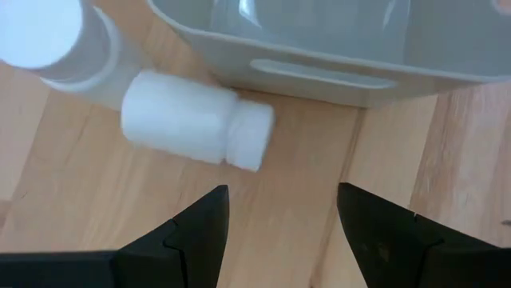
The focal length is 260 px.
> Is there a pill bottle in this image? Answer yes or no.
yes
